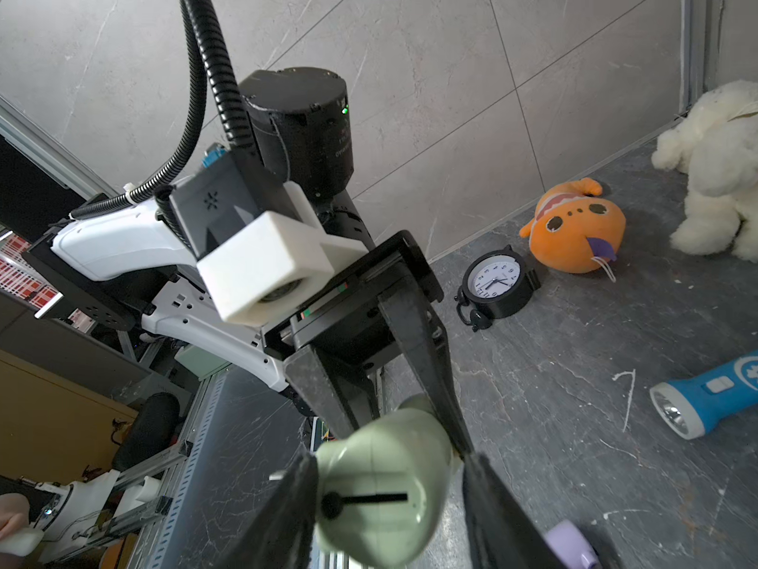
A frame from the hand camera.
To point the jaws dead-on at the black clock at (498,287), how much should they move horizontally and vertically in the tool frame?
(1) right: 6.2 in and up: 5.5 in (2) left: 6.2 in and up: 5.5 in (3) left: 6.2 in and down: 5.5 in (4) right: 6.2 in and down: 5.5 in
(4) right: 6.2 in and down: 5.5 in
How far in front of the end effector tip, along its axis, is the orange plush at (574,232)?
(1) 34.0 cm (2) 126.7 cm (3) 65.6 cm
(1) 34.0 cm
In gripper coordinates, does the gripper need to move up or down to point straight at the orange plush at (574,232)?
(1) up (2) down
(2) down
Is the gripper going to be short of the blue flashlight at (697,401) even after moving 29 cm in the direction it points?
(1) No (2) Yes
(1) No
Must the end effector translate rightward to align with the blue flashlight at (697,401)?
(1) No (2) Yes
(2) Yes
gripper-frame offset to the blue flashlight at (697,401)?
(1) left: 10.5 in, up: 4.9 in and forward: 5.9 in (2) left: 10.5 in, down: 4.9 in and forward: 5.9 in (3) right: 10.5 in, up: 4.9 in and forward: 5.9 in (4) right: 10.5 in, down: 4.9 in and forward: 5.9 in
(4) right: 10.5 in, down: 4.9 in and forward: 5.9 in
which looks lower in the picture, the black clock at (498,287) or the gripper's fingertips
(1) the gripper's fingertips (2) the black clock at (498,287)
(1) the gripper's fingertips
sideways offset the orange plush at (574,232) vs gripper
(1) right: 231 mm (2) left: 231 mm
(1) right: 231 mm
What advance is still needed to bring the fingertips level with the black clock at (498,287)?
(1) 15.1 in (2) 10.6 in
(1) 15.1 in
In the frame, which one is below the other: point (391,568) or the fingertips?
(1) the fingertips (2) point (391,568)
(2) point (391,568)
